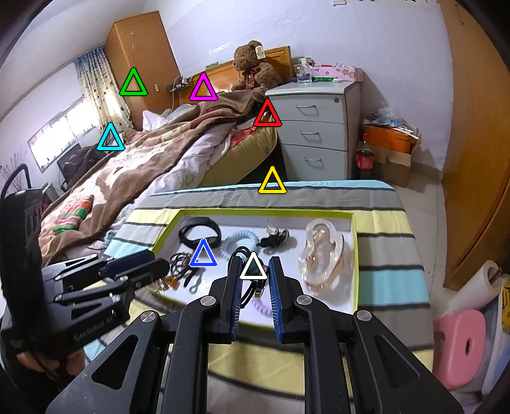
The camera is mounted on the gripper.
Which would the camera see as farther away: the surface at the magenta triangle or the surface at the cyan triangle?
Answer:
the surface at the cyan triangle
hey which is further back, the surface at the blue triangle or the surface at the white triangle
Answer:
the surface at the blue triangle
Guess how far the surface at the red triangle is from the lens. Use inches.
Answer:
approx. 39.4 inches
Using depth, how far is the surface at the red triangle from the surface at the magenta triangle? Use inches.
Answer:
approx. 41.3 inches
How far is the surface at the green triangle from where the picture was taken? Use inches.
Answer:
approx. 57.3 inches
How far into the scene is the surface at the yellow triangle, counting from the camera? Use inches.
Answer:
approx. 49.3 inches
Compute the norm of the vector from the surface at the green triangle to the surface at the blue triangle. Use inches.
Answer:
approx. 89.1 inches
